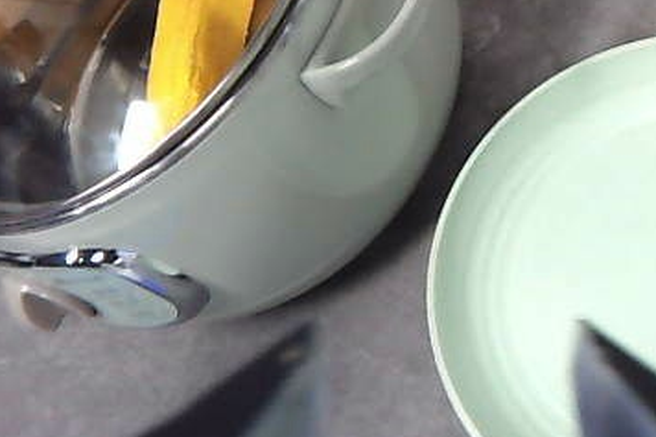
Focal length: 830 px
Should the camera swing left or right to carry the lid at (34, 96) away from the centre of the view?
right

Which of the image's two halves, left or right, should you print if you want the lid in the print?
left

